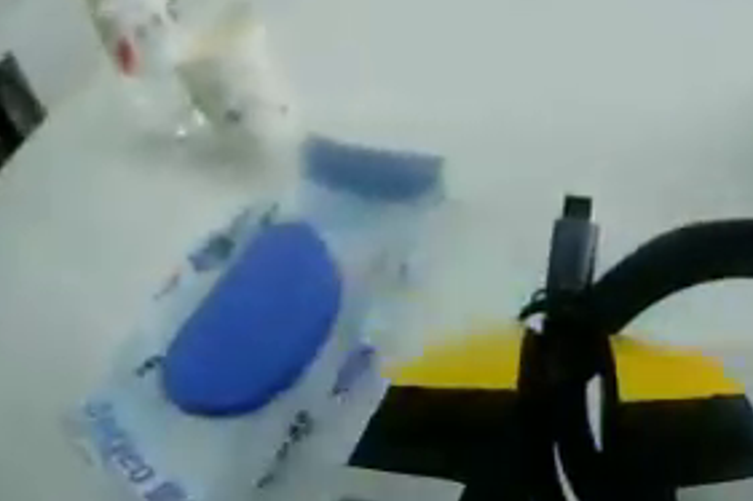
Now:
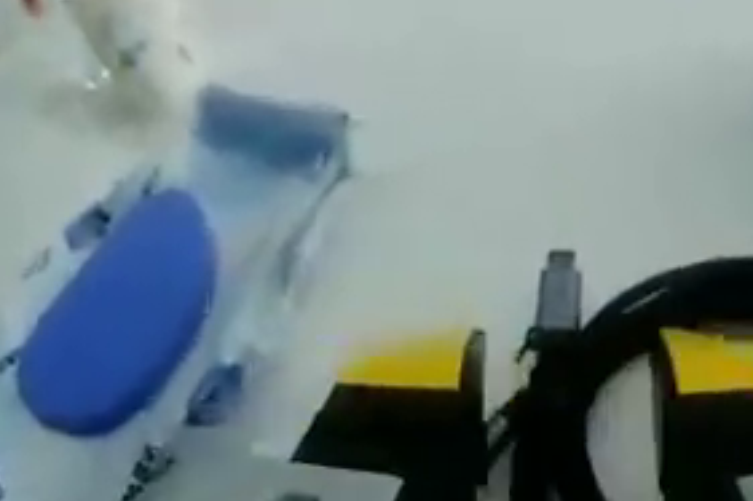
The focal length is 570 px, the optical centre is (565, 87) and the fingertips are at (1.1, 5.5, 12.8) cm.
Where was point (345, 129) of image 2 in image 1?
[440, 168]
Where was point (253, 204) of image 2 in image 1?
[367, 230]
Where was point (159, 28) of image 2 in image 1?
[258, 88]
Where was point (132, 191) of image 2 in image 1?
[252, 223]
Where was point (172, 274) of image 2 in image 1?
[302, 286]
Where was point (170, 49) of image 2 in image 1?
[271, 106]
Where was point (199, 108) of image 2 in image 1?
[306, 155]
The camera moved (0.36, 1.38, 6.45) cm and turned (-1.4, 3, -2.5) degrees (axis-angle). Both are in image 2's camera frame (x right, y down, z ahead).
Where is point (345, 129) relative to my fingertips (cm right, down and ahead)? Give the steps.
In image 1: (440, 168)
Lens distortion: too large to triangulate
Depth by eye ≈ 18.4 cm
Right of the camera ≈ -7.5 cm
Down from the camera ≈ 1.4 cm
From the fingertips = (right, down, depth) - fingertips = (-7.5, 1.4, 18.4) - (1.1, 5.5, 12.8) = (-8.6, -4.1, 5.6) cm
Between the fingers? no
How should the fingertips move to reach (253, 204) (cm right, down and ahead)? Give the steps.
In image 1: (367, 230)
Lens distortion: too large to triangulate
Depth by eye ≈ 17.7 cm
Right of the camera ≈ -11.1 cm
Down from the camera ≈ 4.2 cm
From the fingertips = (right, down, depth) - fingertips = (-11.1, 4.2, 17.7) - (1.1, 5.5, 12.8) = (-12.2, -1.3, 4.9) cm
Between the fingers? no
